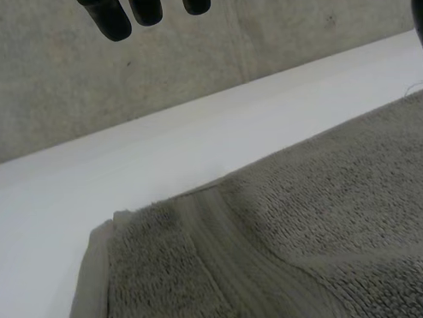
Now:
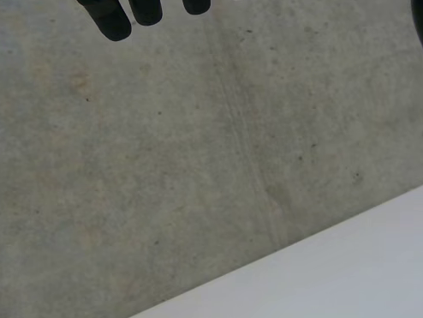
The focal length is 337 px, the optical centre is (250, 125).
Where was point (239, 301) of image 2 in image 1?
[207, 112]
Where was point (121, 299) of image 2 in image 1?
[96, 113]
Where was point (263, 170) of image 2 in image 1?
[237, 1]
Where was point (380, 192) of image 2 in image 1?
[350, 38]
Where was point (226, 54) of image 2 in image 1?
out of view
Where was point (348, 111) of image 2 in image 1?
out of view
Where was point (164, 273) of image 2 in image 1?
[137, 93]
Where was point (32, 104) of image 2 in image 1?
out of view
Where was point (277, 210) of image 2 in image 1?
[248, 44]
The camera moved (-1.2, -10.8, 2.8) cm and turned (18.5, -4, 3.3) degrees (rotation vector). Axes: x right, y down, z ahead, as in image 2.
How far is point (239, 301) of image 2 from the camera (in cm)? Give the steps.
In image 1: (207, 112)
Lens distortion: small
Without the rotation = (207, 112) rotated by (-18.5, 4, -3.3) degrees = (232, 225)
Disparity in y = 225 - 301 = -76 px
Pixels from centre = 225 - 125 = 100 px
Depth = (focal length × move down - pixels from centre × move ahead) / disparity = (337 × (-10.8) - 100 × 2.8) / (-76) = (-3639.6 - 280) / (-76) = -3919.6 / (-76) = 51.6 cm
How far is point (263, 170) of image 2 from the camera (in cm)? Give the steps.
In image 1: (237, 1)
Lens distortion: small
Without the rotation = (237, 1) rotated by (-18.5, 4, -3.3) degrees = (257, 115)
Disparity in y = 115 - 170 = -55 px
Pixels from centre = 115 - 125 = -10 px
Depth = (focal length × move down - pixels from centre × move ahead) / disparity = (337 × (-10.8) - (-10) × 2.8) / (-55) = (-3639.6 - (-28)) / (-55) = -3611.6 / (-55) = 65.7 cm
